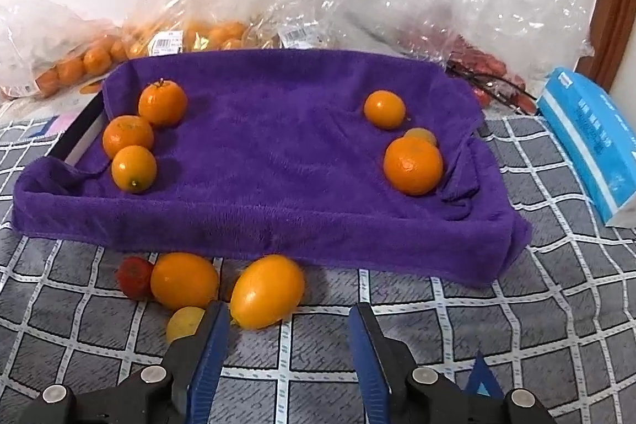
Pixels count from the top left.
Panning a tight window horizontally from the oval orange fruit at (268, 291) toward the red fruit at (134, 277): is that a pan to the left or right?
left

Because of the red fruit at (134, 277), which side of the frame is the safe lane, left or right?
right

In normalised coordinates running from -1 at the right edge to +1 at the left edge, is the small yellow fruit at (185, 323)'s horizontal coordinate negative or positive?
positive

Between saying the small yellow fruit at (185, 323) is on the photo's right and saying it is on the photo's left, which is the mistake, the second or the first?
the first

